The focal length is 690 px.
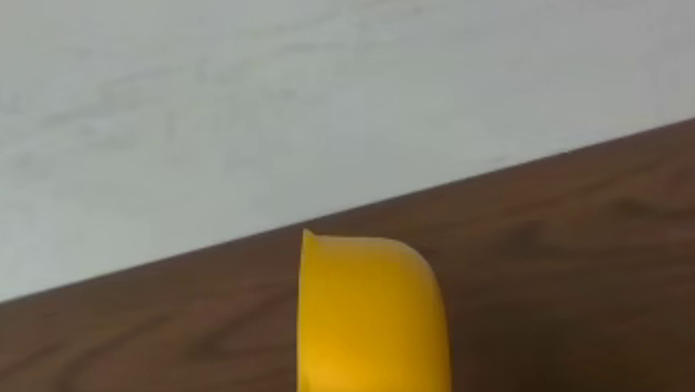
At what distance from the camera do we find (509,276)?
463mm

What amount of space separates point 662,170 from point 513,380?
21.5 cm

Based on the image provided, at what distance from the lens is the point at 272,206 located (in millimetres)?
536

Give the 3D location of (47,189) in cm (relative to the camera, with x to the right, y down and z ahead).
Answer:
(-22.1, -0.5, 49.3)

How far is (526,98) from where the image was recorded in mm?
521

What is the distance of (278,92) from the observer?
0.484 meters

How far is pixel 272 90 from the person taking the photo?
481 mm

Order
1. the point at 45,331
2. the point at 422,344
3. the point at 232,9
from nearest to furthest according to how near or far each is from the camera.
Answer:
the point at 422,344 → the point at 232,9 → the point at 45,331

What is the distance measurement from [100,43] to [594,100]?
354 millimetres

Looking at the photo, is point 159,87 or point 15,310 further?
point 15,310

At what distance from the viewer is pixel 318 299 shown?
0.115 m

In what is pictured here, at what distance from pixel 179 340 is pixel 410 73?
248 mm

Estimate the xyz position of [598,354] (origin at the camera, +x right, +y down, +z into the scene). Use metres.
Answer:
(0.144, 0.092, 0.402)

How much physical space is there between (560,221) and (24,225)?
1.298ft

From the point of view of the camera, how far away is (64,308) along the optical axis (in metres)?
0.526

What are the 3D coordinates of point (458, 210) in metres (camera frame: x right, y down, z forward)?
(0.082, 0.012, 0.524)

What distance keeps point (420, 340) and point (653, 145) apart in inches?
18.93

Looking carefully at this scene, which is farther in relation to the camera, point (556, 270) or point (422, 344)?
point (556, 270)

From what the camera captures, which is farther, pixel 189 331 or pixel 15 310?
pixel 15 310

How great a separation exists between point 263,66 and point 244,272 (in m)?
0.153

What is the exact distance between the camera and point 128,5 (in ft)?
1.416

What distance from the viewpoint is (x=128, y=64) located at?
452 mm

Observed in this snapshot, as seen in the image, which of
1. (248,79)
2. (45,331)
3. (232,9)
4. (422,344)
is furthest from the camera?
(45,331)
